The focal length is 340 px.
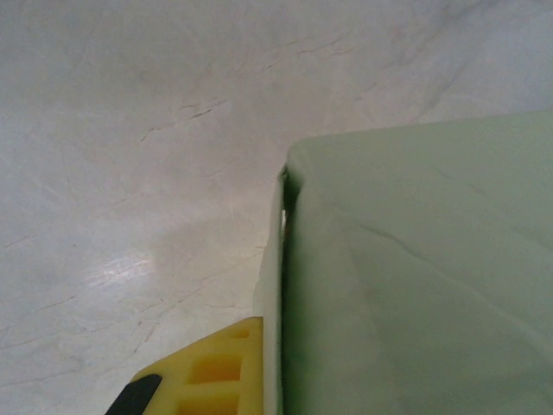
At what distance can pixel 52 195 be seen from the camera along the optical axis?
0.135m

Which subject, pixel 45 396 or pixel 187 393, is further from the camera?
pixel 45 396

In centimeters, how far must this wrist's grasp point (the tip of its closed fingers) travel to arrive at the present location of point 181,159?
9.0

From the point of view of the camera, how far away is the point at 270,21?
14.1 cm

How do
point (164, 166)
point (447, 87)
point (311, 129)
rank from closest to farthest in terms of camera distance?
point (164, 166)
point (311, 129)
point (447, 87)

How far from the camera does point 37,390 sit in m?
0.166

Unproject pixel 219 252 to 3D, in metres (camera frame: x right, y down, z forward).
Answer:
(-0.027, 0.023, 0.176)

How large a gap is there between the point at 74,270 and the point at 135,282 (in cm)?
2.7

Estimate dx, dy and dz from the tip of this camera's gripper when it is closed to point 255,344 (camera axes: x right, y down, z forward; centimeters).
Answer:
(-0.4, -0.6, -1.9)

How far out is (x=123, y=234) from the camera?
15.3 centimetres

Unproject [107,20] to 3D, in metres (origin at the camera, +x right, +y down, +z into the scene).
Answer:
(-0.058, -0.067, 0.119)

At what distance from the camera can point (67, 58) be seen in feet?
0.391

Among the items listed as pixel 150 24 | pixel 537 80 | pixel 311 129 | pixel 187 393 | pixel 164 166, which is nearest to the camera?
pixel 187 393

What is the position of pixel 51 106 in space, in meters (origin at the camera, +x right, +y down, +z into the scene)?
(-0.080, -0.037, 0.123)

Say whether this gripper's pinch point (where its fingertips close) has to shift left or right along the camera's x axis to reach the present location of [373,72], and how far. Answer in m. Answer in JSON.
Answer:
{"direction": "right", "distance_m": 0.051}

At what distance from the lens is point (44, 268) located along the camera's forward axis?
5.69 inches

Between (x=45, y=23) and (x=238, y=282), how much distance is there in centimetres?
14.0

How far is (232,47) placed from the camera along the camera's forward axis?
13.9 centimetres

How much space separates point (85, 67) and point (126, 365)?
0.486 ft

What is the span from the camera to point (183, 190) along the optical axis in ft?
0.510

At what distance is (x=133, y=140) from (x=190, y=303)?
9.1cm

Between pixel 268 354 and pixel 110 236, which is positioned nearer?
pixel 268 354

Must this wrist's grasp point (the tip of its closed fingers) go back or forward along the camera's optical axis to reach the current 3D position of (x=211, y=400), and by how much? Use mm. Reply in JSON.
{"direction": "back", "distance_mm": 35}

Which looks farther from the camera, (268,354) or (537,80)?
(537,80)

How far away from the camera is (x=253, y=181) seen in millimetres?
168

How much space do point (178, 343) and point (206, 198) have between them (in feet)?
0.288

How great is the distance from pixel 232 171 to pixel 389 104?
0.092 meters
